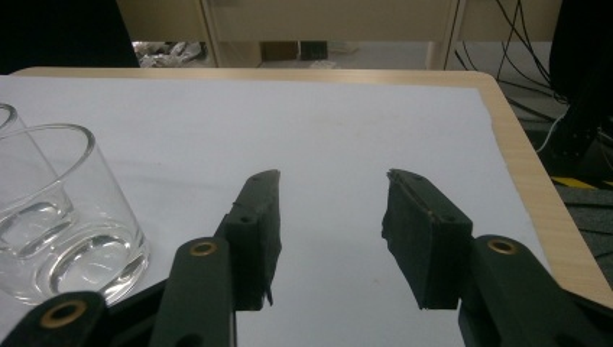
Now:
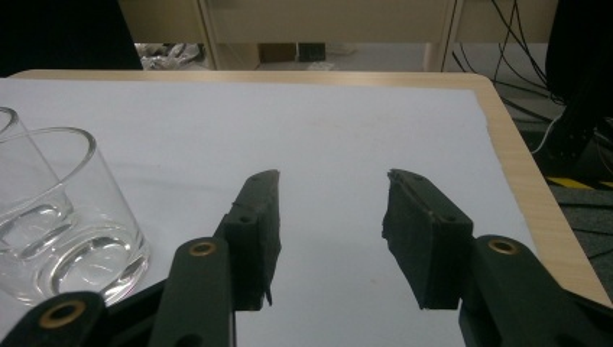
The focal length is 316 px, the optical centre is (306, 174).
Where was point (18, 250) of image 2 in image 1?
[17, 249]
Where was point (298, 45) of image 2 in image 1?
[300, 43]
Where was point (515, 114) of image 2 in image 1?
[518, 113]
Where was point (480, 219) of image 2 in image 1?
[484, 218]
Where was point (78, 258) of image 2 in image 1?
[77, 256]
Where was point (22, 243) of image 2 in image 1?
[21, 241]
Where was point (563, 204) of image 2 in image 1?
[567, 204]
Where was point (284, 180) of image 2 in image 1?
[284, 179]
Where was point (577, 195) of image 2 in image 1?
[580, 195]
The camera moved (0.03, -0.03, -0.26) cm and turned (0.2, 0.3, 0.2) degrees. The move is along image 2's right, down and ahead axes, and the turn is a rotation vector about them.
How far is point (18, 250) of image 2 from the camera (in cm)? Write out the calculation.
Match in image 1: (17, 249)
Lens distortion: small
With the camera's turn undone = (17, 249) rotated by (-0.2, -0.3, -0.2) degrees = (14, 252)
Parallax in x = 14 − 18 = -4 px, too small to triangulate
Depth by eye ≈ 13.3 cm
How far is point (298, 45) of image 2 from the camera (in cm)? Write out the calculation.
Match in image 1: (300, 43)
Lens distortion: small
With the camera's turn undone = (300, 43) rotated by (-0.2, -0.3, -0.2) degrees = (298, 44)
Parallax in y = 44 − 45 = -1 px, too small to triangulate
Depth by eye ≈ 227.0 cm
